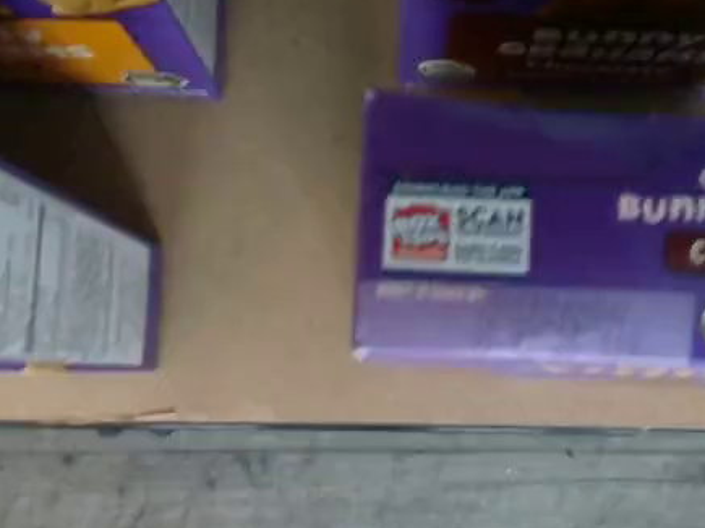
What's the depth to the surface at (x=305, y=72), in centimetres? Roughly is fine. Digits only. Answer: 38
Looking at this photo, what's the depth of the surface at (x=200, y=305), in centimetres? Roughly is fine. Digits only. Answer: 37
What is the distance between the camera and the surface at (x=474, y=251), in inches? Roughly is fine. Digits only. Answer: 6
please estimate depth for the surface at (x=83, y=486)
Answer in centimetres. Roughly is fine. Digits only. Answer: 43
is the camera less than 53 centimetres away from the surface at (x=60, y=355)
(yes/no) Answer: Yes
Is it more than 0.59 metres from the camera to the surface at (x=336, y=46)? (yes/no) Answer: No
